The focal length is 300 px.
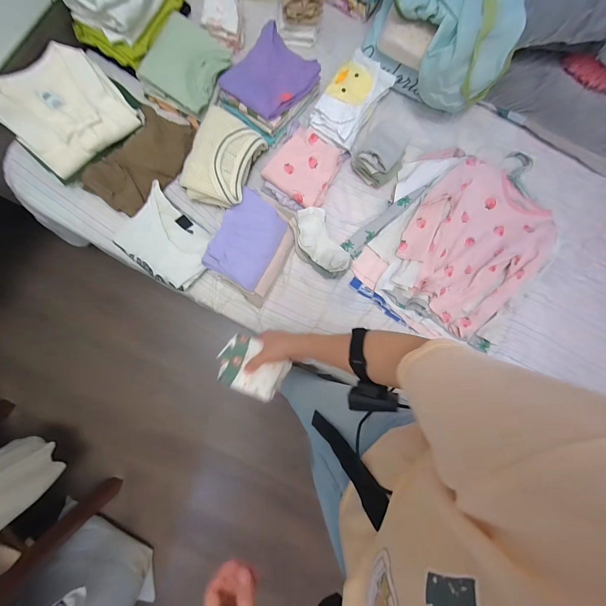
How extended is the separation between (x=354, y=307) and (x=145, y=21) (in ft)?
2.71

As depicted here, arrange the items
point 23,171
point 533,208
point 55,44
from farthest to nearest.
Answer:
point 533,208
point 23,171
point 55,44

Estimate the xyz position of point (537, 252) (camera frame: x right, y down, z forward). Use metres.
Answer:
(0.598, -0.129, 0.754)

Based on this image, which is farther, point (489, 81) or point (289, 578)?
point (289, 578)

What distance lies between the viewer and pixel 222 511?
1.26m

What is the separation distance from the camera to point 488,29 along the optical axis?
24.10 inches

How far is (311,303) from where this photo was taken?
0.78m

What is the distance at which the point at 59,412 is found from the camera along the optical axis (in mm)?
1173

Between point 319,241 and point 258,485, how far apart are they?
1113 mm

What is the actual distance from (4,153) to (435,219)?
3.426 ft

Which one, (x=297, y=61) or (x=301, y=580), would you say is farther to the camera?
(x=301, y=580)

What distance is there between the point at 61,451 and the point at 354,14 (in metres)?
1.76

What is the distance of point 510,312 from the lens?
788 millimetres

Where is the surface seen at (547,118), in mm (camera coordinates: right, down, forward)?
(669, -506, 809)

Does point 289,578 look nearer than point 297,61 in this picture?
No

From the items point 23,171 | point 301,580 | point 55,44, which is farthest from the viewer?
point 301,580

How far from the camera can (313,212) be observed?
0.71 m

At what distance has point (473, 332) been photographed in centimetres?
78.2

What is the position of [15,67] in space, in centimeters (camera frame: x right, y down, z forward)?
(-59.6, -48.8, 61.2)

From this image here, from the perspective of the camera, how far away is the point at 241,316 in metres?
0.77

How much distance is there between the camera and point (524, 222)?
0.77 meters

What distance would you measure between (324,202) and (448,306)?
428 mm

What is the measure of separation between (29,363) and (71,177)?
34.85 inches
